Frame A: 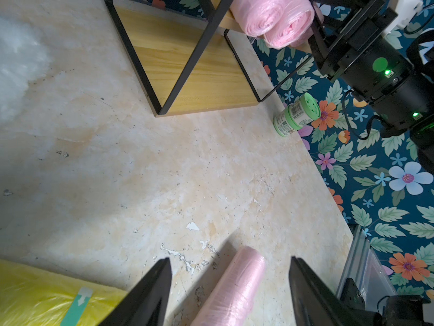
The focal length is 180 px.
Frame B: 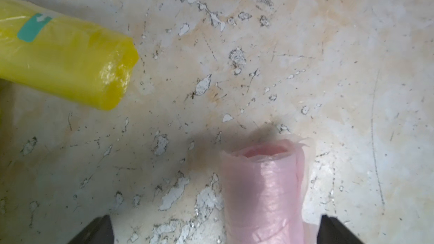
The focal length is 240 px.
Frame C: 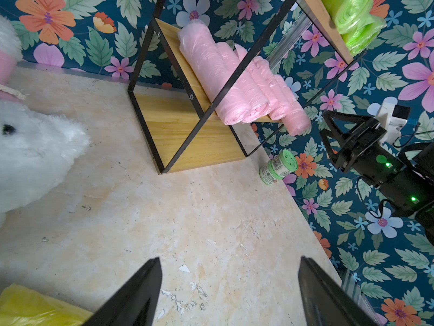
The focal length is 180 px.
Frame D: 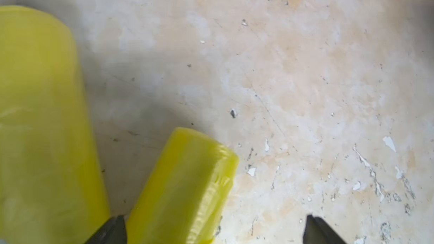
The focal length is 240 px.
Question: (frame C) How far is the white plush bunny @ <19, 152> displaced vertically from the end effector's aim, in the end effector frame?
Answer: Up by 0.015 metres

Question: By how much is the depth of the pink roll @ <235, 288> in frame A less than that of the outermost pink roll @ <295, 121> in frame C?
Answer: 0.186 metres

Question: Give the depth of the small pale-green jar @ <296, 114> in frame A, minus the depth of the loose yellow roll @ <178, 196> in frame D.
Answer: 0.333 metres

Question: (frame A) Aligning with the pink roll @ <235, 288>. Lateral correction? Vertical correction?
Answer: Right by 0.002 metres; down by 0.148 metres

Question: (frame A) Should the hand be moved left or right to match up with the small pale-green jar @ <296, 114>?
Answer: Right

